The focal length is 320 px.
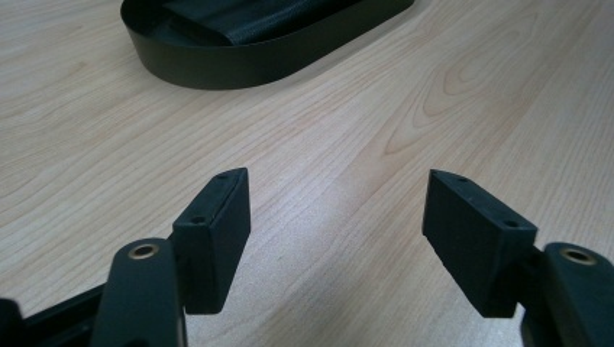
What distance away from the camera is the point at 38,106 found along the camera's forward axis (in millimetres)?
200

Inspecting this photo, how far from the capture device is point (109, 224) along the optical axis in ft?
0.478

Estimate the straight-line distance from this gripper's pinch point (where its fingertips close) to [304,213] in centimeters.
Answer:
4.1

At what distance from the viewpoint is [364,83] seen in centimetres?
22.1

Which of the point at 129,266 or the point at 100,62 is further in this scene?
the point at 100,62

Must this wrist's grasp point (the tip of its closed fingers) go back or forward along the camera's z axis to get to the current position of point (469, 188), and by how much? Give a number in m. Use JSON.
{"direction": "back", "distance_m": 0.029}

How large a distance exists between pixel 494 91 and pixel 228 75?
0.181 meters

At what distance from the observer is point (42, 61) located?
0.771ft

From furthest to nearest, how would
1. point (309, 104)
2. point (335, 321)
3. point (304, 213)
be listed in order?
1. point (309, 104)
2. point (304, 213)
3. point (335, 321)

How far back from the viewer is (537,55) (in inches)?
9.67

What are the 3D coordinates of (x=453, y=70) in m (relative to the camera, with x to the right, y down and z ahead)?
(0.109, -0.077, 0.232)

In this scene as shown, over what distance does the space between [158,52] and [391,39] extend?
18.0 centimetres

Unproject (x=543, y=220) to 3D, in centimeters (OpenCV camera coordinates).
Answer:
(11.3, 2.2, 14.9)

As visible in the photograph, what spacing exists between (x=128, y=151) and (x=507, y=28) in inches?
12.48

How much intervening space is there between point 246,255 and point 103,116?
0.137 meters

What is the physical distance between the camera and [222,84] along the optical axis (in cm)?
21.0

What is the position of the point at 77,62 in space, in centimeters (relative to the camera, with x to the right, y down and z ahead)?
(-17.2, -8.3, 23.4)

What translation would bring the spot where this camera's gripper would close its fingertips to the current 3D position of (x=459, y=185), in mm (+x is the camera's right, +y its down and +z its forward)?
(33, -4, -27)

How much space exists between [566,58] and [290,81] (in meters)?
0.216

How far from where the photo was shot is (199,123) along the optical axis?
0.630ft

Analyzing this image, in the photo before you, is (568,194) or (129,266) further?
(568,194)

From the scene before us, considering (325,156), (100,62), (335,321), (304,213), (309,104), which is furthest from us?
(100,62)

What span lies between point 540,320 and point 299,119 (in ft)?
0.514

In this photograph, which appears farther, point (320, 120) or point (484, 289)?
point (320, 120)

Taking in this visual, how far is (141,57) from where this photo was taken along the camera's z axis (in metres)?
0.221

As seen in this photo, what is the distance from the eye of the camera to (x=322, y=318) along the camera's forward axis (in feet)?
0.395

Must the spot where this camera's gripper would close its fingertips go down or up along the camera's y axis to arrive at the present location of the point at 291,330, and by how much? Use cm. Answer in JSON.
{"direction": "down", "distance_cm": 5.2}
